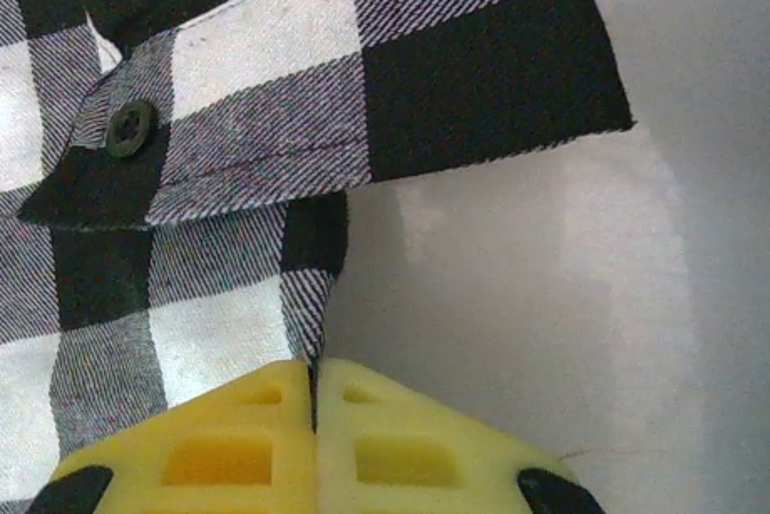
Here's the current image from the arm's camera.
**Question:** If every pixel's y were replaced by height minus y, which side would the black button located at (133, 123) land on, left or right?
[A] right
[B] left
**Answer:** B

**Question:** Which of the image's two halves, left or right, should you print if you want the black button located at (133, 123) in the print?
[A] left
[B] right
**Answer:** A

